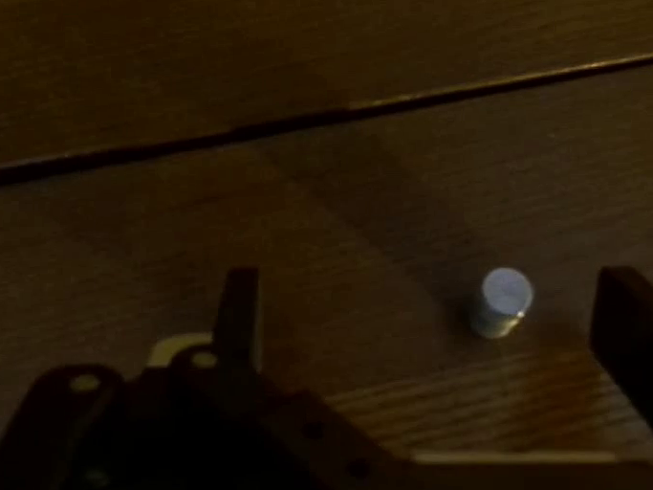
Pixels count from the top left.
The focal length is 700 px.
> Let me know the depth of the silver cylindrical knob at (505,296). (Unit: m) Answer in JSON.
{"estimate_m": 0.153}
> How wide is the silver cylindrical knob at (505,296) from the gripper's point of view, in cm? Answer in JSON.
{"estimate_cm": 1.1}
